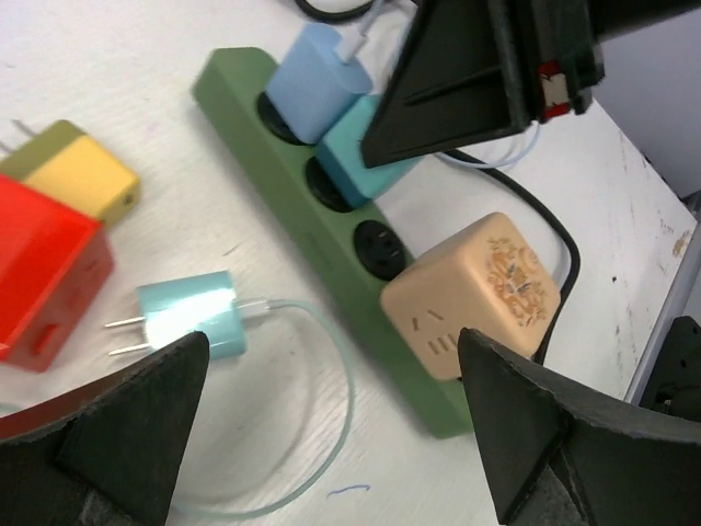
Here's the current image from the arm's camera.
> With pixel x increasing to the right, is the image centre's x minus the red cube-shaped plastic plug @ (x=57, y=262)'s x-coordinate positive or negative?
Positive
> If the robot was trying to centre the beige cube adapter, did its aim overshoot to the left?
Yes
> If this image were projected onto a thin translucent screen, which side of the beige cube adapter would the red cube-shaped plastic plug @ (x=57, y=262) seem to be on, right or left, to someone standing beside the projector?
Left
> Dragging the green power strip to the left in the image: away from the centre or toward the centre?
Away from the centre
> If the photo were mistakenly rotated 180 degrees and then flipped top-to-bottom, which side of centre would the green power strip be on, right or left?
Right
